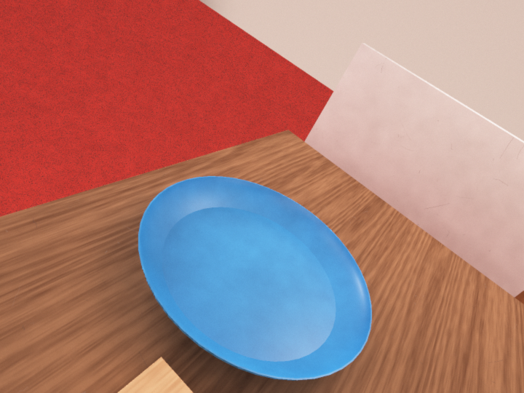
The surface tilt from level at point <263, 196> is 47 deg.
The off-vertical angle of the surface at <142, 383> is 90 deg.
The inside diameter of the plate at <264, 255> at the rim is 22.6 cm.
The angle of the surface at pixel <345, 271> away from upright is 48 deg.
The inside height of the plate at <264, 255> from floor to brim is 2.3 cm.
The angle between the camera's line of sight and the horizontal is 32 deg.
